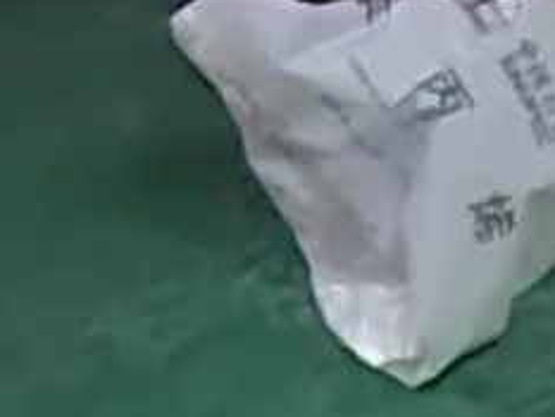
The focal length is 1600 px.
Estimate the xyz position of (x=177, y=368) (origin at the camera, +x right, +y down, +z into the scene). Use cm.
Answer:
(-10.5, 16.9, 171.1)

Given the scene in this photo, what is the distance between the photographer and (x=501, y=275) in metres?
1.385

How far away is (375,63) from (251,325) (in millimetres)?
354

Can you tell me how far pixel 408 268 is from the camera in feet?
4.739

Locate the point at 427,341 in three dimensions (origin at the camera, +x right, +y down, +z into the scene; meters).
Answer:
(0.134, 0.120, 1.432)

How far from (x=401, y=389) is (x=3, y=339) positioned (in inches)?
23.22

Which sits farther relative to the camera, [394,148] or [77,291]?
[77,291]

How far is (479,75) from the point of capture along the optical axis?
1.381 meters

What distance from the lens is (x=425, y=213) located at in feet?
4.589

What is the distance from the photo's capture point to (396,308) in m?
1.492

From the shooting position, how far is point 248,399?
5.256 ft

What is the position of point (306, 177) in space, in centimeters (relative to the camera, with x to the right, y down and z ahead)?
(2.6, -2.8, 148.4)

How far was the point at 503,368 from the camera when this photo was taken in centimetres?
157.1

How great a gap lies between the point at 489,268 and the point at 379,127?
0.157 metres

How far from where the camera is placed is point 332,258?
154.9 cm

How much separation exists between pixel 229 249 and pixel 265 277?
0.054 m

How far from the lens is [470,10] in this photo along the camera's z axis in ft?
4.679

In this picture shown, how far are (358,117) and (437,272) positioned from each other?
0.153 meters

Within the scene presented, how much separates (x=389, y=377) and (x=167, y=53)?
0.973 metres

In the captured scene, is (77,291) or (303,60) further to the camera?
(77,291)
